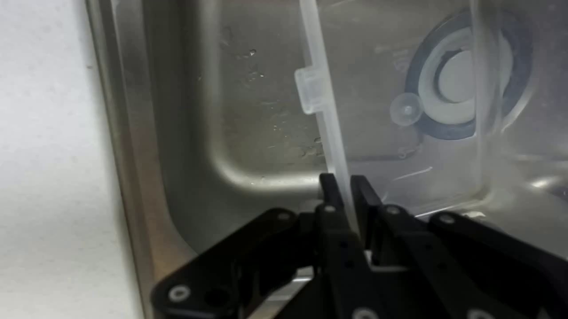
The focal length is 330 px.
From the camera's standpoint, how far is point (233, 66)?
0.390m

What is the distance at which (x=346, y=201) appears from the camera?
158 mm

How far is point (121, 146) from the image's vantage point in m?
0.231

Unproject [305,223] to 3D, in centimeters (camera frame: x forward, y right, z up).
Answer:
(12.7, 0.8, -2.4)

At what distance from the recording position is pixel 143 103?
0.232 m

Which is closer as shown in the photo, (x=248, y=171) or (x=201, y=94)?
(x=201, y=94)

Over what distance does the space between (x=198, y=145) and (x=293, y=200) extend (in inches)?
6.13

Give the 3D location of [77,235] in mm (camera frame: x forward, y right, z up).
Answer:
(252, -161, -58)

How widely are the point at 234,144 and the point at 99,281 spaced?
21.9 cm

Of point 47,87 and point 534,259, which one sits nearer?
point 534,259

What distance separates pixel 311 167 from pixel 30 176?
32.6 centimetres

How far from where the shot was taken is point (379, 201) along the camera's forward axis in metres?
0.138

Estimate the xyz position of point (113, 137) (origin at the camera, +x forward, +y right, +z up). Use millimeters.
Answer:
(225, -118, 16)

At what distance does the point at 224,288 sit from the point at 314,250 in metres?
0.045

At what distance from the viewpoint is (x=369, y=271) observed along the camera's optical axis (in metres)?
0.087

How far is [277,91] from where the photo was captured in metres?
0.416

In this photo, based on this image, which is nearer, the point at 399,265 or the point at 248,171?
the point at 399,265

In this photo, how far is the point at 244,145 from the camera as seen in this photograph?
0.435 m

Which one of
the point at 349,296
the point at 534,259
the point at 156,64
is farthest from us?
the point at 156,64

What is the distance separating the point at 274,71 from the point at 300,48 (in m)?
0.042

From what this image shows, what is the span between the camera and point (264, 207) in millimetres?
451

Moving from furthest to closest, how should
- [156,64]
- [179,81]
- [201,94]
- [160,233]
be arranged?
[201,94] > [179,81] > [160,233] > [156,64]

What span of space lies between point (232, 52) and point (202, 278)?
0.338m
